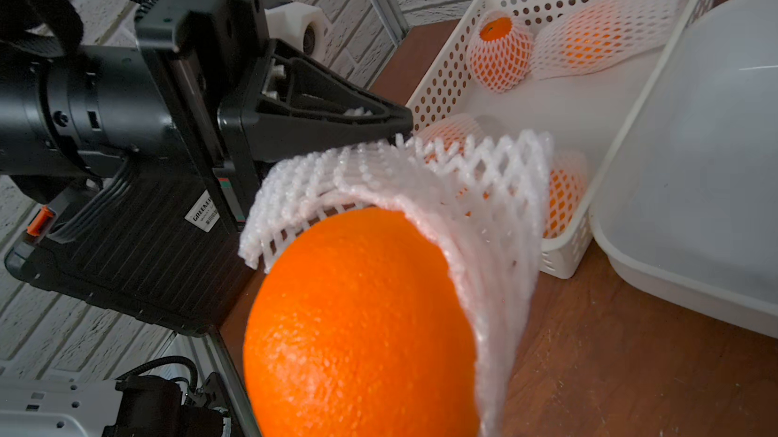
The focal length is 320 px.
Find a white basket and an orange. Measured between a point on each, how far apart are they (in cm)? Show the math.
White basket: pixel (579, 108), depth ~ 35.5 cm
Orange: pixel (360, 350), depth ~ 6.1 cm
Offset across the image ~ 28.2 cm
Depth offset = 35.5 - 6.1 = 29.4 cm
Distance = sqrt(offset across the image**2 + depth offset**2) = sqrt(28.2**2 + 29.4**2) = 40.7 cm
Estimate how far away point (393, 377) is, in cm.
6.0
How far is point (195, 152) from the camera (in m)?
0.133
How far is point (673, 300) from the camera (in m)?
0.229
